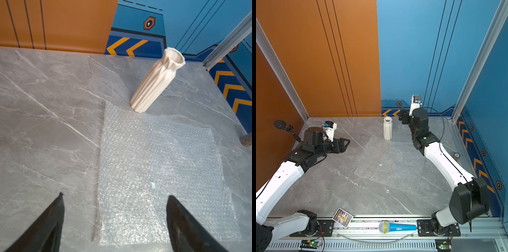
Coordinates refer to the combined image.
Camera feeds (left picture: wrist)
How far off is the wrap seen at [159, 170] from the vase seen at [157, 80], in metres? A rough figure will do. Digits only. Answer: 0.22
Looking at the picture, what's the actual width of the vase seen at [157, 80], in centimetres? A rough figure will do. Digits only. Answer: 6
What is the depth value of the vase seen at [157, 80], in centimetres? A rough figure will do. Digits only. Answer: 34
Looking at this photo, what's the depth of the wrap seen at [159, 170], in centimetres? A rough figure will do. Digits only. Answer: 38
